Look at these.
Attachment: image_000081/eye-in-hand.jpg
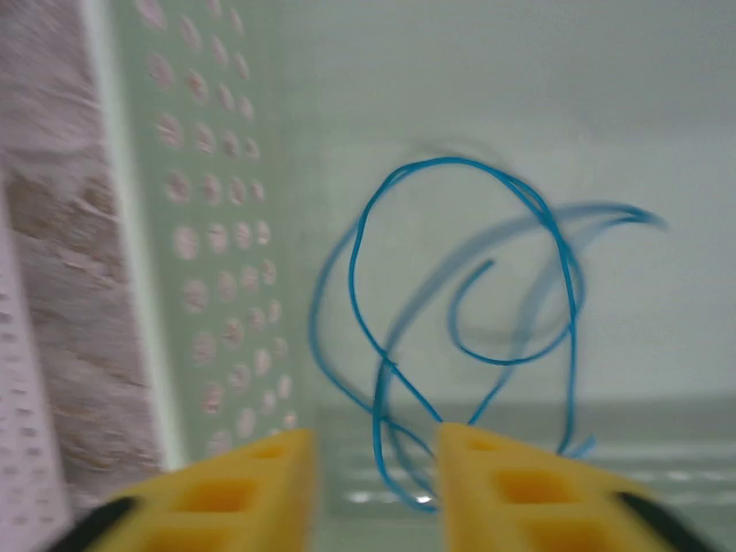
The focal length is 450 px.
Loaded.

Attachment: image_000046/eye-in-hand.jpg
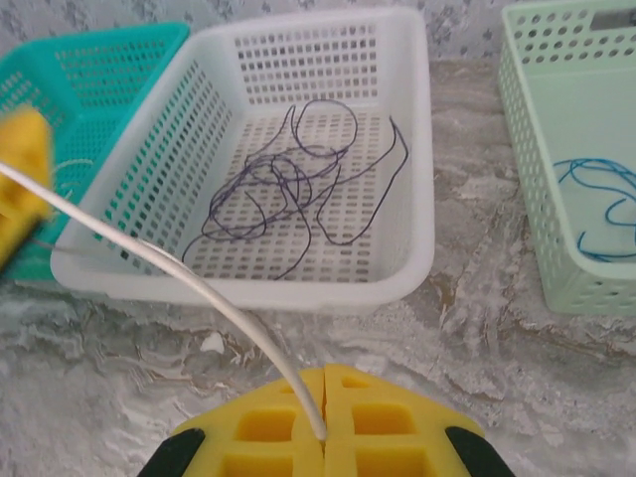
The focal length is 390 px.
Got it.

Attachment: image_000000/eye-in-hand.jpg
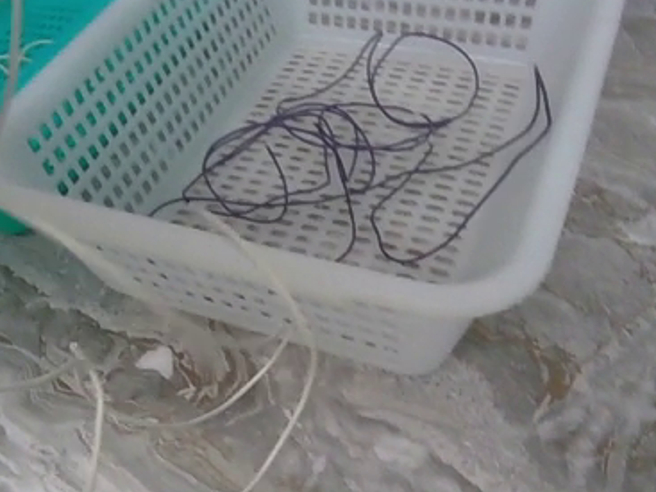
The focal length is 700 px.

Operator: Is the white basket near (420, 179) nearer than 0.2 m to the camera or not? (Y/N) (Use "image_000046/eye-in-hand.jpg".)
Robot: N.
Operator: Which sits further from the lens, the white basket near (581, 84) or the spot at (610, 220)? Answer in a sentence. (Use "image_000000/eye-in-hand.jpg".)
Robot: That would be the spot at (610, 220).
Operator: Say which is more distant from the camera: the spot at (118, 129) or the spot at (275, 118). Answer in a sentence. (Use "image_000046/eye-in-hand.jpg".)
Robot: The more distant is the spot at (275, 118).
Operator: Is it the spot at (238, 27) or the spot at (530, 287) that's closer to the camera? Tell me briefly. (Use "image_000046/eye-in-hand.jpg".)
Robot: Looks like the spot at (530, 287).
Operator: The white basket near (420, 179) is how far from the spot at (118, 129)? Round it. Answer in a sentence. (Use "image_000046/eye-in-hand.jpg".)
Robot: They're about 0.28 m apart.
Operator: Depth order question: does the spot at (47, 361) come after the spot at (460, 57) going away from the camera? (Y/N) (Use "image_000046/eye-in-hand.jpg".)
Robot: N.
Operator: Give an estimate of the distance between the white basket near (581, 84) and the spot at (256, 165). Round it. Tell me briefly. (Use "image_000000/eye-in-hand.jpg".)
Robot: Close to 0.21 m.
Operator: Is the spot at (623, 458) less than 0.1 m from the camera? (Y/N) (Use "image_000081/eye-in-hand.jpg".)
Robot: N.
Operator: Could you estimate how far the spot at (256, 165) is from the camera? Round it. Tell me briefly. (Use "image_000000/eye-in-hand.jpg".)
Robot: Estimated at 0.46 m.
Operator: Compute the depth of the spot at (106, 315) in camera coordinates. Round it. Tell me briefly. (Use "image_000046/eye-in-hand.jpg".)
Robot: Maybe 0.36 m.
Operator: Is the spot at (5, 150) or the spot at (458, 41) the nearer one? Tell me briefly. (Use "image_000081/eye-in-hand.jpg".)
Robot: Looks like the spot at (458, 41).
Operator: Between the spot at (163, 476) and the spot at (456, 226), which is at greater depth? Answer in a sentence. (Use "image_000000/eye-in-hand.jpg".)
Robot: The spot at (456, 226) is the more distant one.
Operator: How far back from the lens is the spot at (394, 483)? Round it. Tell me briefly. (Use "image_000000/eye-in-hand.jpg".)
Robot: 0.30 m, roughly.
